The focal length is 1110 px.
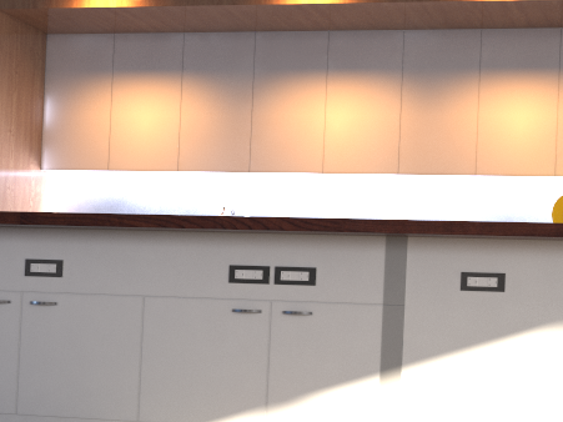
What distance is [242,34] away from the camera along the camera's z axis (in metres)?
7.31

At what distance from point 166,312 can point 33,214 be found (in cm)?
63

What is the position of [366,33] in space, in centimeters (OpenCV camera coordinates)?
(53, -110, 703)

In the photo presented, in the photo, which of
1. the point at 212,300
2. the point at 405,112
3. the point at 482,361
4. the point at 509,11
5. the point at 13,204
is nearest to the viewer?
the point at 482,361

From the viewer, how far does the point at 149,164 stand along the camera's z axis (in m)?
7.43

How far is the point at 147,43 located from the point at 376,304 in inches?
155

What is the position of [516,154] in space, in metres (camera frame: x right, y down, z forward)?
(1.41, -0.35, 6.61)

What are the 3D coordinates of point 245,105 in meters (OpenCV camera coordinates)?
(-0.22, -0.66, 7.25)

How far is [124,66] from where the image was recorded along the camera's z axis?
757 cm

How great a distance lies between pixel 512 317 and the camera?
3880 mm

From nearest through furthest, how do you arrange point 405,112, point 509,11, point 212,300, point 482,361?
point 482,361 < point 212,300 < point 509,11 < point 405,112

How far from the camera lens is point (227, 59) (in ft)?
24.0

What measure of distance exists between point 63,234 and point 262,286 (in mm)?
851

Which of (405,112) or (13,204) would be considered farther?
(13,204)

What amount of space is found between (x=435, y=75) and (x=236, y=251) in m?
2.97

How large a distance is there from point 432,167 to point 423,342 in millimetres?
2921

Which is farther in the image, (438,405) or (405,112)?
(405,112)

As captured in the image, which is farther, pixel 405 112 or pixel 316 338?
pixel 405 112

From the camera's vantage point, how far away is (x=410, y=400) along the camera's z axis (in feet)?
13.0

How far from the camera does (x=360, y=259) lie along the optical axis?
13.4ft

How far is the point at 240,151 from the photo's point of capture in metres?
7.22

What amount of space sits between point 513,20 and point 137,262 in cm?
317

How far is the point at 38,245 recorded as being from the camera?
4562 millimetres
